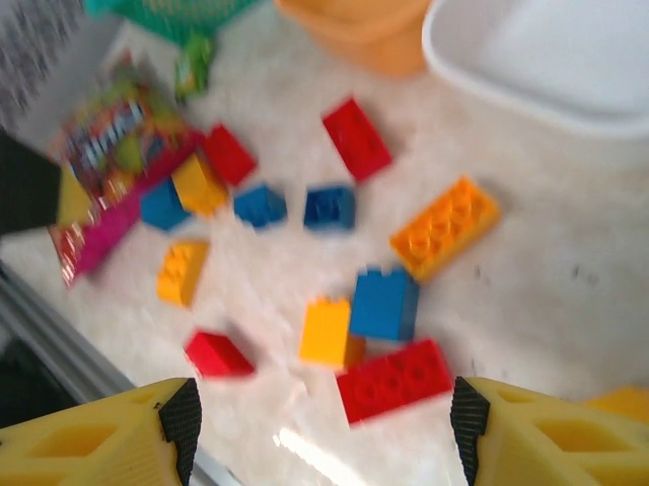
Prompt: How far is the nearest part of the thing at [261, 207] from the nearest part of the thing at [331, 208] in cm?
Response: 3.0

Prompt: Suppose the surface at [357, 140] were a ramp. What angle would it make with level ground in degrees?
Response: 2

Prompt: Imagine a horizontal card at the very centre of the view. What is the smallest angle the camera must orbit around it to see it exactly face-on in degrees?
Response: 34

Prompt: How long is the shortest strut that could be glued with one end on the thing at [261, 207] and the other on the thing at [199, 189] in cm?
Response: 4.0

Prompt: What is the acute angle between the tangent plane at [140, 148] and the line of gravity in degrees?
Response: 75

